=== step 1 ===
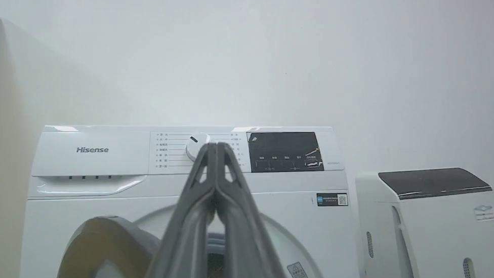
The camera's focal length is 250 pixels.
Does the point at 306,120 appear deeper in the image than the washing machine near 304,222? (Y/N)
Y
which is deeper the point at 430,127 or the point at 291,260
the point at 430,127
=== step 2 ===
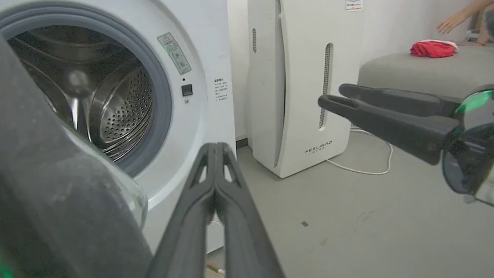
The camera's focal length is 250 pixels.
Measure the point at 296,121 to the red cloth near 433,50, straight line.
92.9 cm
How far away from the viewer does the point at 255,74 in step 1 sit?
98.2 cm
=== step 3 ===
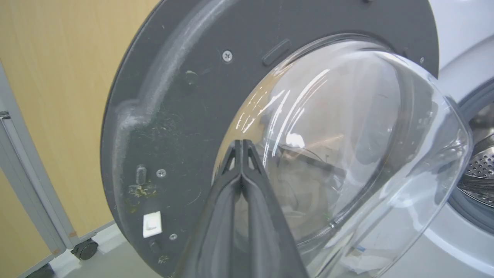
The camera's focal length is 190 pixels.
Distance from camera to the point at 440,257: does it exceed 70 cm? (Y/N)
N
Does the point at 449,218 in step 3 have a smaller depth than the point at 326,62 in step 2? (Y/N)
Y
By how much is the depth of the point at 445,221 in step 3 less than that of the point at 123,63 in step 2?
34.8 cm
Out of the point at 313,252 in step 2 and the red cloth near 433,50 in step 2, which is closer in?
the point at 313,252 in step 2
